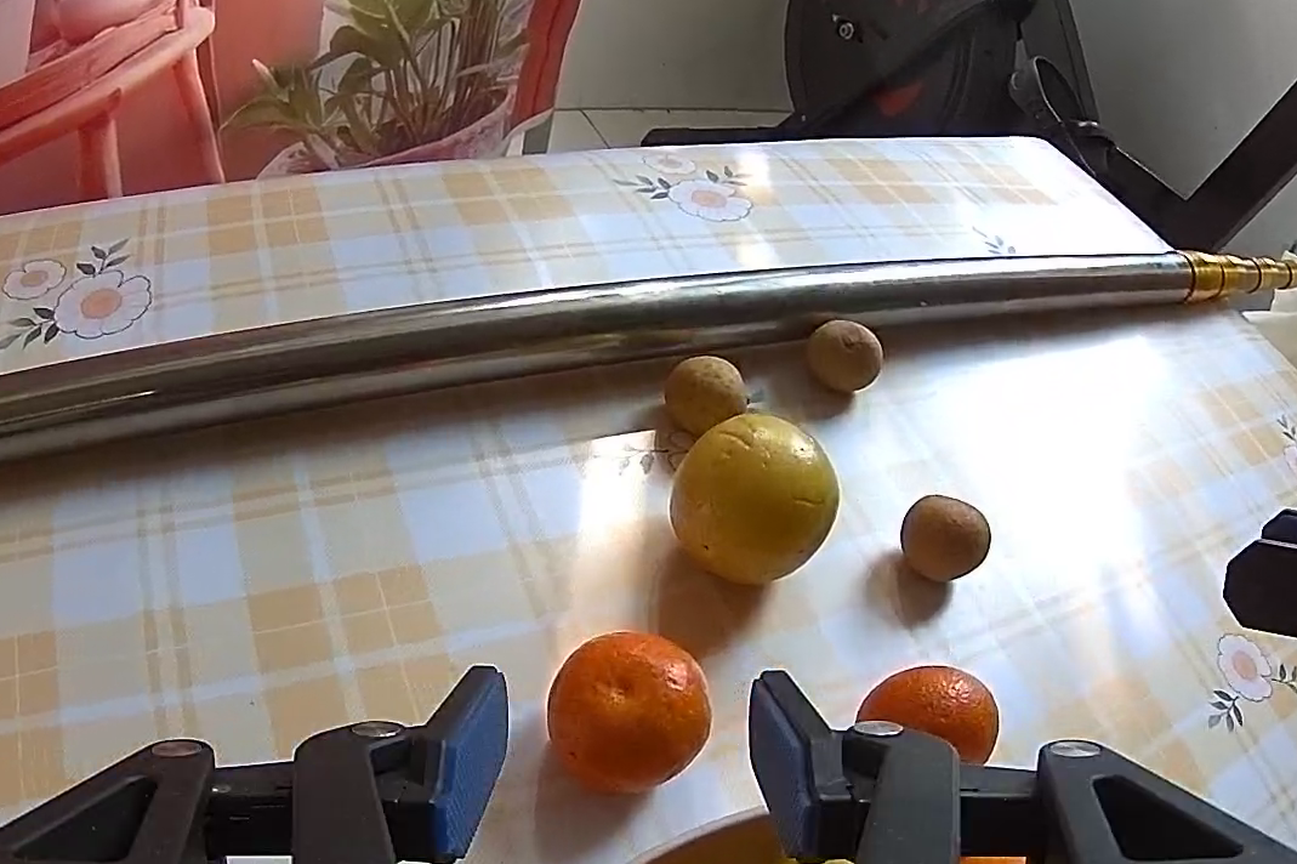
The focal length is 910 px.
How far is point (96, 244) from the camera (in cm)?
31.0
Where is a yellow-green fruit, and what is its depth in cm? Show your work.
Pixel: (751, 510)
Opposite edges: (712, 571), (796, 428)
Size in pixels = √((796 - 712)² + (571 - 428)²) = 166 px
Real size ≈ 4.5 cm
Depth = focal length · real size / size in pixels = 910 · 4.5 / 166 = 24.7 cm
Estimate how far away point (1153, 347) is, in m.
0.40
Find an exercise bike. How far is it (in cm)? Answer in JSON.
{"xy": [927, 0], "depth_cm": 103.4}
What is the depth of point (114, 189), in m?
0.55
